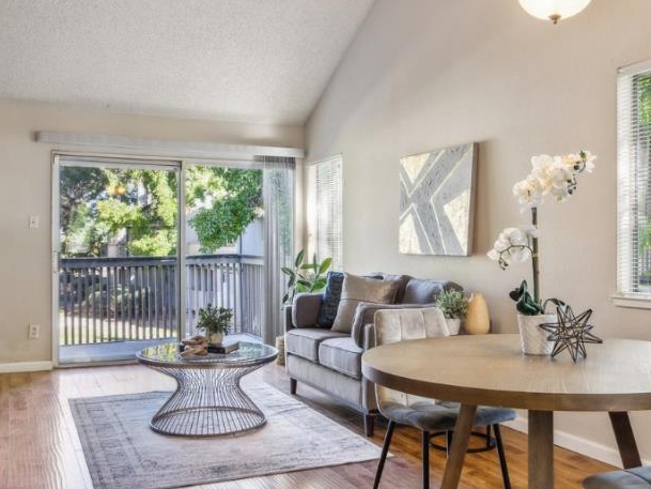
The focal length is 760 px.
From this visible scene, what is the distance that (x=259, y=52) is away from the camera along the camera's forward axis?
6385mm

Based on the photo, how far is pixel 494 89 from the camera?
14.8ft

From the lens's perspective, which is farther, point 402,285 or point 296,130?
point 296,130

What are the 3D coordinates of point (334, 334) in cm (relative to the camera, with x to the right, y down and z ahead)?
(7, 62, 527)

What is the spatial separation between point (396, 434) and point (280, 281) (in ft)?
10.3

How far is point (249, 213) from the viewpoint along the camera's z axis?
296 inches

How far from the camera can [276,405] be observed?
16.9 ft

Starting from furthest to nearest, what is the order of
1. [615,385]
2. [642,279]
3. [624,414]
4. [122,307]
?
[122,307]
[642,279]
[624,414]
[615,385]

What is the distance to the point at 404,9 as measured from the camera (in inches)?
218

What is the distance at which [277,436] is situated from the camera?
4324 millimetres

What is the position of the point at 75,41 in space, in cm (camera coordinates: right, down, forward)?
(-195, -159, 593)

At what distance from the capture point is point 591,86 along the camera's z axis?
12.4 feet

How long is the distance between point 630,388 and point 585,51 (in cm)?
234

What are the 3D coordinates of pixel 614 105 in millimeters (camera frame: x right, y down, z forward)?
(1410, -679, 3629)

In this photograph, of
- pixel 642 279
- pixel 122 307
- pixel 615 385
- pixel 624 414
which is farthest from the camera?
pixel 122 307

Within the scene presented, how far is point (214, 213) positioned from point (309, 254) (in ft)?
3.29

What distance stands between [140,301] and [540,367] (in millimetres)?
5391

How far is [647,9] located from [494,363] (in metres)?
2.06

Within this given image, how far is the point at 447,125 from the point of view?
501 cm

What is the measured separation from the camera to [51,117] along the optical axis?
6661 millimetres

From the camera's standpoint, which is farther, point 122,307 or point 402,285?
point 122,307

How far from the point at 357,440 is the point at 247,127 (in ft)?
13.0

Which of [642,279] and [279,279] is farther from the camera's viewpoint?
[279,279]
